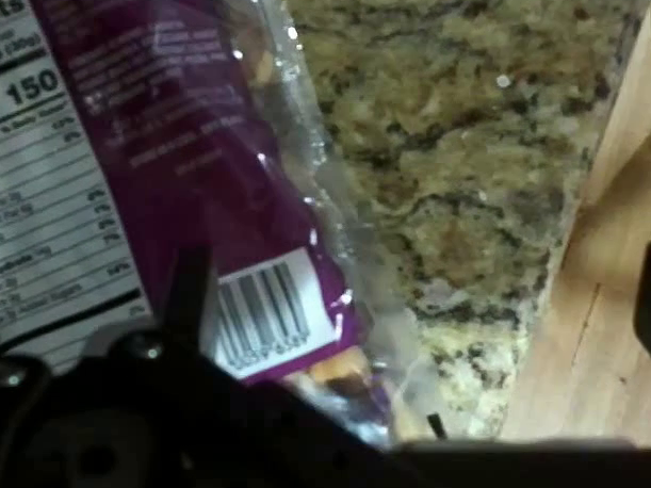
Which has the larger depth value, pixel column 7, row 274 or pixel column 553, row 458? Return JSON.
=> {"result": "pixel column 7, row 274"}
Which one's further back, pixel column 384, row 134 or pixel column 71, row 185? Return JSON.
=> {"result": "pixel column 384, row 134"}
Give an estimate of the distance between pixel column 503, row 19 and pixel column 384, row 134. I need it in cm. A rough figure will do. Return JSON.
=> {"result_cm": 5}
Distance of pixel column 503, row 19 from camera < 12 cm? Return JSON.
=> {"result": false}
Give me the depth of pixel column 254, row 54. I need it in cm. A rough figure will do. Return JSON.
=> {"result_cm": 22}
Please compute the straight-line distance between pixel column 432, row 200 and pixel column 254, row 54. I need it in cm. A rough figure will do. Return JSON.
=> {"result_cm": 7}
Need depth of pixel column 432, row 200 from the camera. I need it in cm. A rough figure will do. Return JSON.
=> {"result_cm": 24}
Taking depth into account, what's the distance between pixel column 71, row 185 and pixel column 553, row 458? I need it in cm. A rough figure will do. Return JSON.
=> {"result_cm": 15}
